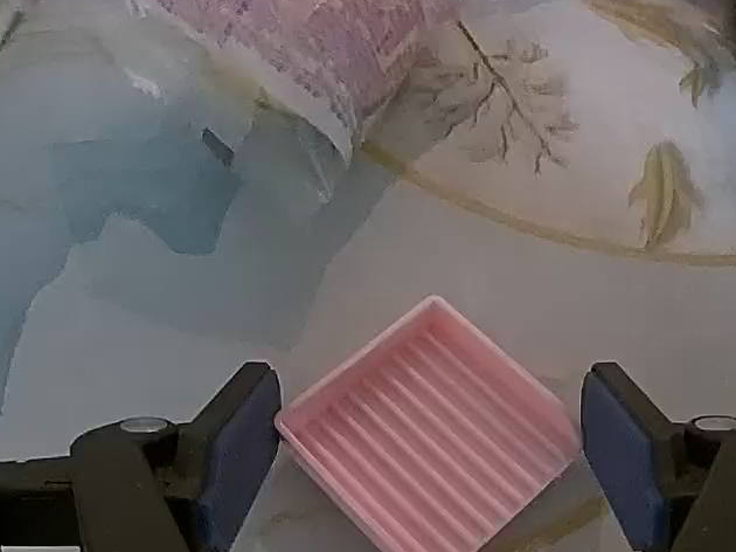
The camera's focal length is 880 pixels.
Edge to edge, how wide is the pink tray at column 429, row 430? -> 4.0 centimetres
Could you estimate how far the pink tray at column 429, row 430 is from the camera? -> 15.3 centimetres
